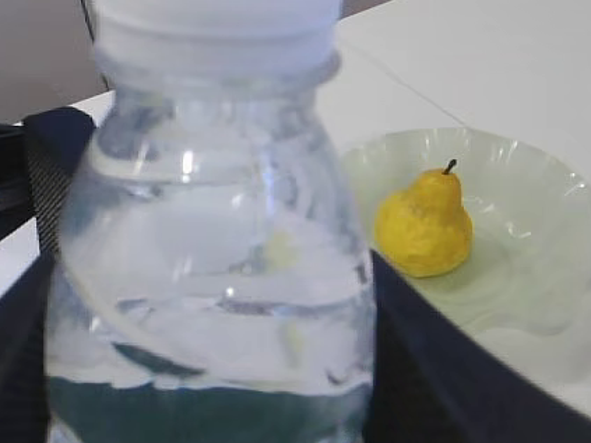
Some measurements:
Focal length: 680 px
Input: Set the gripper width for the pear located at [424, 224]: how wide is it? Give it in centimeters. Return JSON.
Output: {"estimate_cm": 7.5}
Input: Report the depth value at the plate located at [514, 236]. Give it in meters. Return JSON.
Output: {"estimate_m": 0.595}
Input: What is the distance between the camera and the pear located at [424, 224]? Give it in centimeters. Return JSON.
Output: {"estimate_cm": 54.7}
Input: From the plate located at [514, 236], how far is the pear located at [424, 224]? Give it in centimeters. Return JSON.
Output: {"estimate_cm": 10.6}
